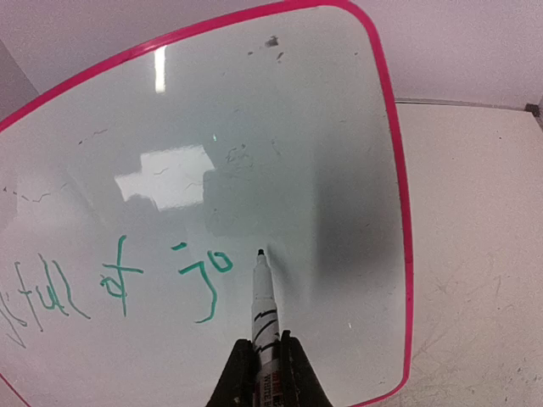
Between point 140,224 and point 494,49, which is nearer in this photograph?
point 140,224

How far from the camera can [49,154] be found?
0.458ft

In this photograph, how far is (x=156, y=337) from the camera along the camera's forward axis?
178 millimetres

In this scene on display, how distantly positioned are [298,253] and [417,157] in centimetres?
29.9

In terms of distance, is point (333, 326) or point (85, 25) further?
point (85, 25)

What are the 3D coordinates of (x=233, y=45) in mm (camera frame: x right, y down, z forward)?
(-15, -78, 128)

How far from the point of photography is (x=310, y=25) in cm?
12.5

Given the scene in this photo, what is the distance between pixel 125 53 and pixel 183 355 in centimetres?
19.3

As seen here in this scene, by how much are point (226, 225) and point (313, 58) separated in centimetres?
9.9

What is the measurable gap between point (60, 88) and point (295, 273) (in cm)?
17.4

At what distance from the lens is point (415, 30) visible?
1.161ft

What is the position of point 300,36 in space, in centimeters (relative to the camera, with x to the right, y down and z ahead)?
(1.7, -8.3, 12.7)

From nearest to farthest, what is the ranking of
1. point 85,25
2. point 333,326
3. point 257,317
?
1. point 257,317
2. point 333,326
3. point 85,25

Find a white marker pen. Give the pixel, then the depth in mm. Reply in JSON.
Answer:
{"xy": [264, 309], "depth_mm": 111}

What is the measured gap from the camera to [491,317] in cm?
23.2

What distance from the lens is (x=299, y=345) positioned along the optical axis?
86mm

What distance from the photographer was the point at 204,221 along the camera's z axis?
15.6 centimetres

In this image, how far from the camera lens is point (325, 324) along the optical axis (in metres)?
0.176
